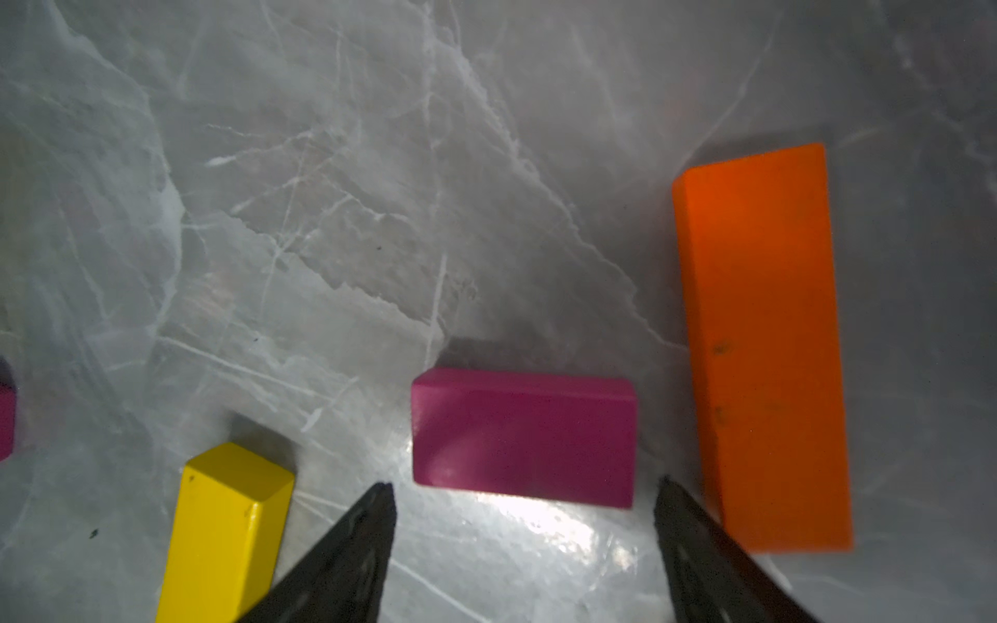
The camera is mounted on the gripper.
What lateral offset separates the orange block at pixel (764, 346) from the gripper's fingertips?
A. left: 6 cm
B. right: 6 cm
B. right: 6 cm
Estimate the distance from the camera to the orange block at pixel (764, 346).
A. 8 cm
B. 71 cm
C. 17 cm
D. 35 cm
A. 8 cm
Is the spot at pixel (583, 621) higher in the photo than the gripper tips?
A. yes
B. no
B. no
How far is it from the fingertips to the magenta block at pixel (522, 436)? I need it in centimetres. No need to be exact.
2 cm.
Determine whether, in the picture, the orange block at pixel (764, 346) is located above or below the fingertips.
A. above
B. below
A. above
